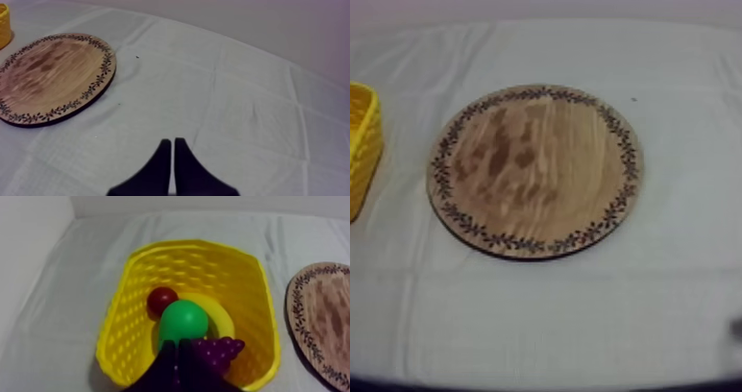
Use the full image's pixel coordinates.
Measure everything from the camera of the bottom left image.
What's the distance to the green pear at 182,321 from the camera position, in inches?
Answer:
It's 12.0 in away.
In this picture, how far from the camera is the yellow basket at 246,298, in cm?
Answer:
I'd say 32.5 cm.
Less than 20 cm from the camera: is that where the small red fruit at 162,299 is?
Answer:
No.
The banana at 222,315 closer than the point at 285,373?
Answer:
No.
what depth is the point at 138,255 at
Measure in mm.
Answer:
337 mm or so.
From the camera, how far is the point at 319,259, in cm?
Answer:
Roughly 45.6 cm.
